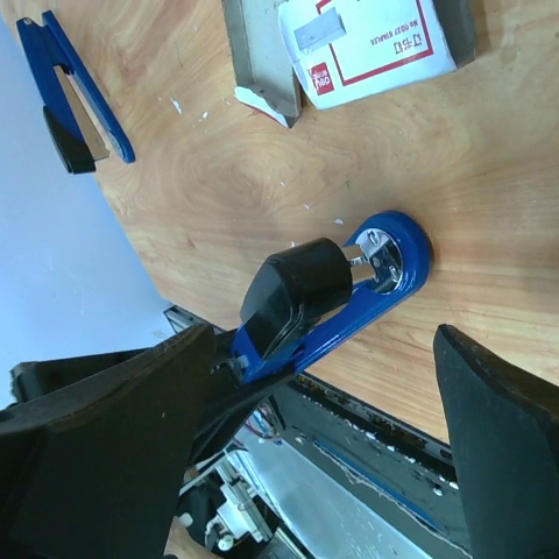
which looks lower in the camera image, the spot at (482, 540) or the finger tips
The spot at (482, 540).
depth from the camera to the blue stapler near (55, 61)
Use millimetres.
427 millimeters.
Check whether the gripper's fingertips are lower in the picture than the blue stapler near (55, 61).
Yes.
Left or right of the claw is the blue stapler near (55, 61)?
Left.
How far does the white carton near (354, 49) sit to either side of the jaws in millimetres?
Right 10 millimeters.
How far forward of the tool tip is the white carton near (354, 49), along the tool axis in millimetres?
67 millimeters.
